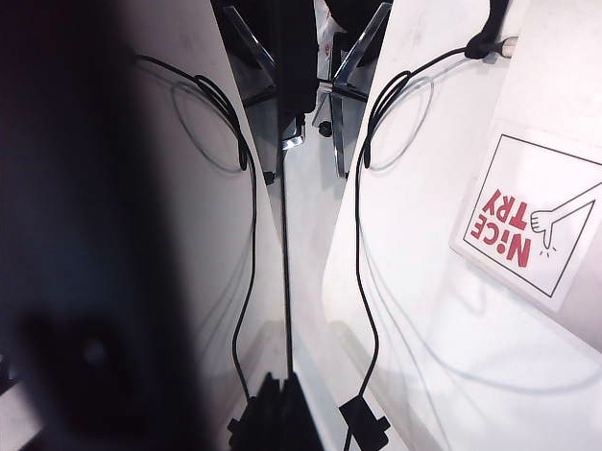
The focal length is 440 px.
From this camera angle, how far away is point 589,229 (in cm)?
22.5

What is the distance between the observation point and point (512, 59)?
27.8 cm

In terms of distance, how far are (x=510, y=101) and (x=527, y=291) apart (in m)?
0.120

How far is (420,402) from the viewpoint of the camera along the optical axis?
367mm

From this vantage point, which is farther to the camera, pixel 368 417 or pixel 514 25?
pixel 368 417

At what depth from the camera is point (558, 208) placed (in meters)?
0.243

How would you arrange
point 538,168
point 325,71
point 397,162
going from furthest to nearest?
point 325,71 → point 397,162 → point 538,168

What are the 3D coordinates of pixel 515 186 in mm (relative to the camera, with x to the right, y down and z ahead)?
(133, -24, 270)

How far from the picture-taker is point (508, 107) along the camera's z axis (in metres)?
0.278

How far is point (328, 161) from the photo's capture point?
7.262ft

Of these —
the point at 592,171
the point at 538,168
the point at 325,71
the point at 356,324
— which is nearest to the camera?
the point at 592,171

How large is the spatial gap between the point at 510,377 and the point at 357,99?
1764mm

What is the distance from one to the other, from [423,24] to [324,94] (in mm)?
1871

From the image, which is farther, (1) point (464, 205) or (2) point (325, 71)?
(2) point (325, 71)

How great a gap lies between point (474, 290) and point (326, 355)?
0.265 meters

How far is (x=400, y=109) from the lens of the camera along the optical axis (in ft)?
1.370

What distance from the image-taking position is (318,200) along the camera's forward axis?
2.297 meters

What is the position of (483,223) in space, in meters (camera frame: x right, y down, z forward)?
(0.123, -0.002, 0.293)

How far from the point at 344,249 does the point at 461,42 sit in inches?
9.71

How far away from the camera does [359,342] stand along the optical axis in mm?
463

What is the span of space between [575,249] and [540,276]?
2.7 centimetres

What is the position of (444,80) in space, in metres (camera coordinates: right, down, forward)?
(0.119, -0.121, 0.363)

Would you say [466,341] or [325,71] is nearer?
[466,341]
